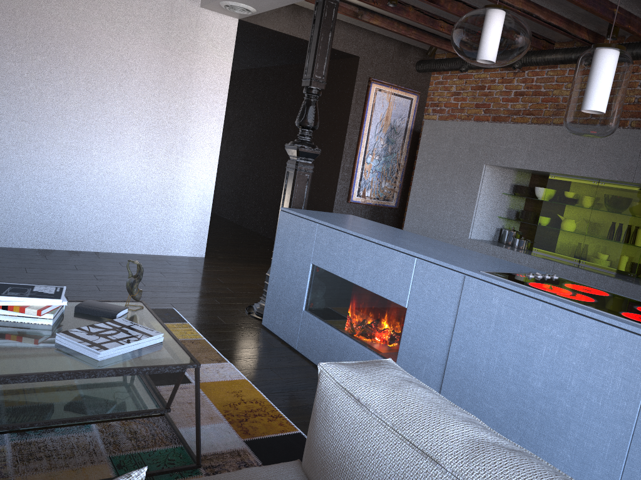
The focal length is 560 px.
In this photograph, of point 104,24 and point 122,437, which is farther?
point 104,24

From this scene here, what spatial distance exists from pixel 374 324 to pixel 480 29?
1.49 m

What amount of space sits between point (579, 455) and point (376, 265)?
50.5 inches

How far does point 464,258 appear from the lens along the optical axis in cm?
271

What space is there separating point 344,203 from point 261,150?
7.06ft

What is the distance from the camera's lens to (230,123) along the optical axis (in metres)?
9.19

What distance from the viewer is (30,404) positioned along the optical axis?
1921mm

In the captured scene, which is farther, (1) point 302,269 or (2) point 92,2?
(2) point 92,2

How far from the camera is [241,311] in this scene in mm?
4112

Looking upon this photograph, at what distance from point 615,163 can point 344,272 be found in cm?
249

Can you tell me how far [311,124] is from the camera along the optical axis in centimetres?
391

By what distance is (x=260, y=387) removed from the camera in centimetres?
285

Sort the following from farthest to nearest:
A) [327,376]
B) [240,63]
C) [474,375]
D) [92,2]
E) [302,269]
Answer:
1. [240,63]
2. [92,2]
3. [302,269]
4. [474,375]
5. [327,376]

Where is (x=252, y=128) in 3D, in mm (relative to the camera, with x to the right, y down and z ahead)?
(-1038, -1763, 8484)

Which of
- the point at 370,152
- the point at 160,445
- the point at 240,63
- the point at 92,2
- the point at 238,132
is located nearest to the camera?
the point at 160,445

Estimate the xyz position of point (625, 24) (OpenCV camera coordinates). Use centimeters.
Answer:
(237, -171, 432)

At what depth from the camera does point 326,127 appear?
678cm

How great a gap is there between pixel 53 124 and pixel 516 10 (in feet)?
13.0

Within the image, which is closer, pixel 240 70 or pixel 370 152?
pixel 370 152

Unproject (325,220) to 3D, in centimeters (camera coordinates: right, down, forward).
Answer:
(3, -14, 337)

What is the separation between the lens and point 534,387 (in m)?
2.05

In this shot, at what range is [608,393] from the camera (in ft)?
5.98

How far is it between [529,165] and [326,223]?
7.96 feet
